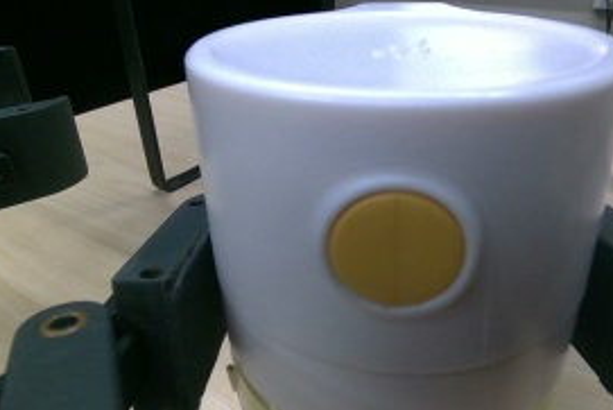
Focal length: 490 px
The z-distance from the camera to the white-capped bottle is 54 mm.
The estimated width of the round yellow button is 16 mm.
